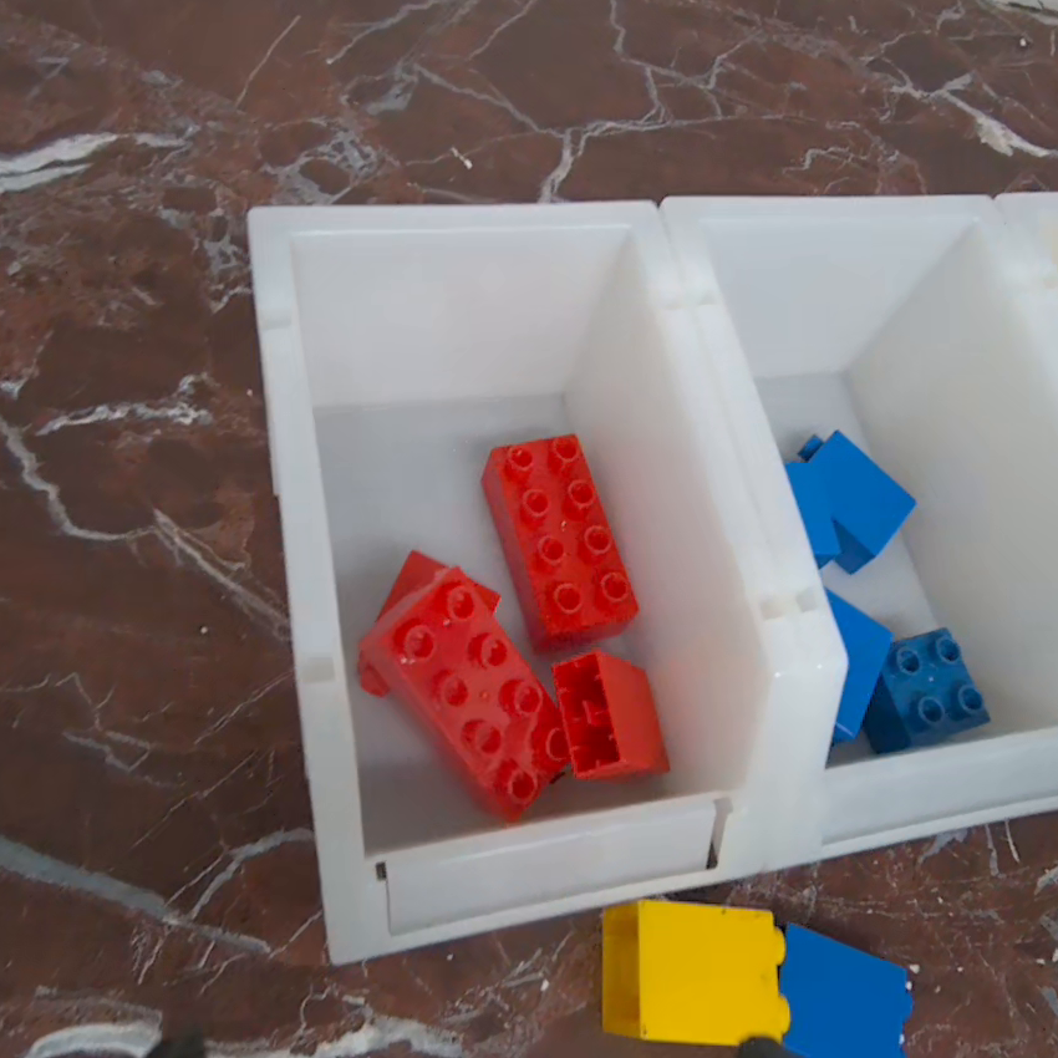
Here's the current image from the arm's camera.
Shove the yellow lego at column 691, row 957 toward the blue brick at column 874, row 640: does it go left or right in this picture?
Right.
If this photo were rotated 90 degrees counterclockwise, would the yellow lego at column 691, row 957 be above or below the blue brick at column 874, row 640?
Below.
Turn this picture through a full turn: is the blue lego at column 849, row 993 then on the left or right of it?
Right.
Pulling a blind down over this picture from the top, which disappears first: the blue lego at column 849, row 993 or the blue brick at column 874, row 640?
The blue brick.
